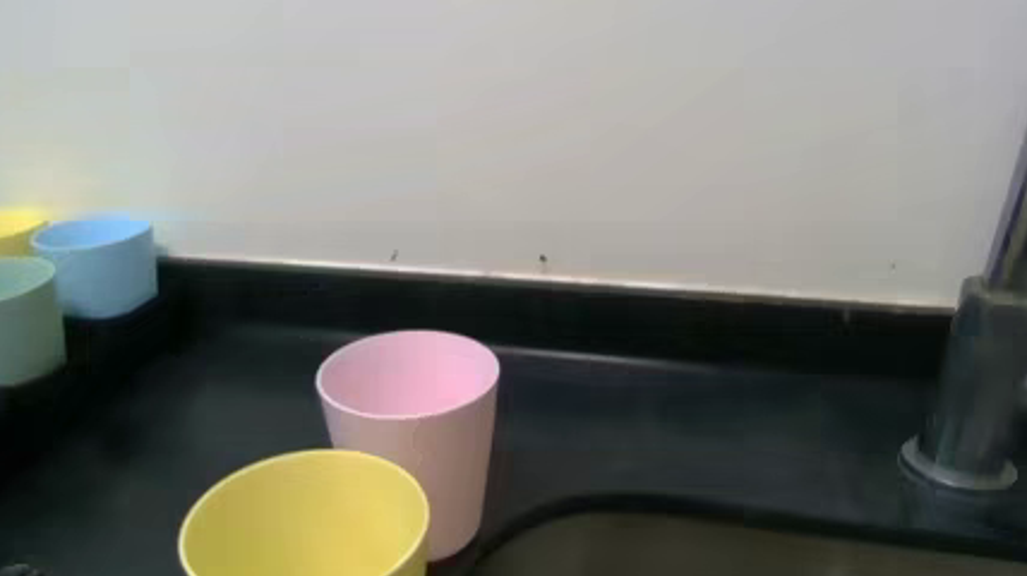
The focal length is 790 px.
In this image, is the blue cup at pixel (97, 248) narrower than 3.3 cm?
no
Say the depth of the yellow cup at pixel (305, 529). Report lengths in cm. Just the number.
29.2
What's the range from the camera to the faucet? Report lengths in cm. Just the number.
36.5
